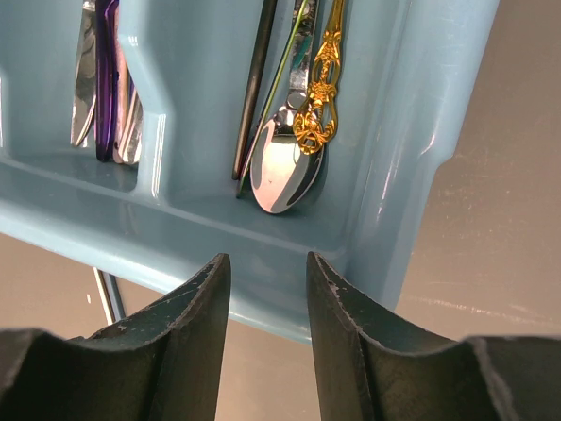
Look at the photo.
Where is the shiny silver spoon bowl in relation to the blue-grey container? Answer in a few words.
inside the container
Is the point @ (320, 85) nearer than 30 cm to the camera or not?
yes
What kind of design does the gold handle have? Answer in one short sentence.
It has an ornate openwork design with curls and loops.
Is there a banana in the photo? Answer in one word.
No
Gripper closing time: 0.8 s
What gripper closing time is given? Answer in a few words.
0.8 s
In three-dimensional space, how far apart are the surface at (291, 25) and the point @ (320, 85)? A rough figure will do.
It comes to 4 cm.
